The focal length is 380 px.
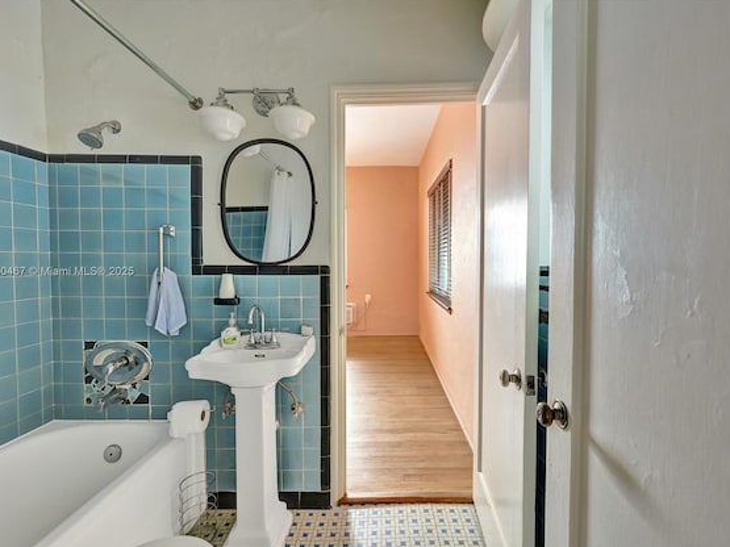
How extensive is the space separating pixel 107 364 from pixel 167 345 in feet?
1.01

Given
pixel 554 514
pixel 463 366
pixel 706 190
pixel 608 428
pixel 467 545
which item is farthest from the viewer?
pixel 463 366

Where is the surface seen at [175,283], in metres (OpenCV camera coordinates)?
(-0.94, 0.05, 1.96)

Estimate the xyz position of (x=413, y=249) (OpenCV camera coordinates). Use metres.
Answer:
(0.77, -0.38, 5.87)

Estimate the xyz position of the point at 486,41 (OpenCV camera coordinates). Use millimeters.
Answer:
(585, -1115, 1789)

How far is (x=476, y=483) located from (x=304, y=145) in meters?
1.87

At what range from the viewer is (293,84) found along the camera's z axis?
194cm

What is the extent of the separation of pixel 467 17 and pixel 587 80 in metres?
1.51

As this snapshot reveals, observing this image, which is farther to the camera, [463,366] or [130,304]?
[463,366]

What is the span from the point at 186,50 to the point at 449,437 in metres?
2.83

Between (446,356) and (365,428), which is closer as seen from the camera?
(365,428)

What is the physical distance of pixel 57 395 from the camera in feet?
6.85

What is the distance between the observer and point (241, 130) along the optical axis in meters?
1.96

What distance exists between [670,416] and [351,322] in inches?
212

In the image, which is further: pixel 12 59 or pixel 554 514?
pixel 12 59

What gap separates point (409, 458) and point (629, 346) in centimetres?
214

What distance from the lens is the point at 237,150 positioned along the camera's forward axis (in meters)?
1.97

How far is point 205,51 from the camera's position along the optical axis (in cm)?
197

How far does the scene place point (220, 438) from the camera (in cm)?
203

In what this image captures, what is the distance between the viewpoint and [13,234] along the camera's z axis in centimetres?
186

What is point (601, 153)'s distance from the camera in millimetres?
626

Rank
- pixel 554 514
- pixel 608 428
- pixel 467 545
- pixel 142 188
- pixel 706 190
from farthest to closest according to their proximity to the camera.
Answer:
pixel 142 188
pixel 467 545
pixel 554 514
pixel 608 428
pixel 706 190

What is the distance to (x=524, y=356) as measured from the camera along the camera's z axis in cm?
106
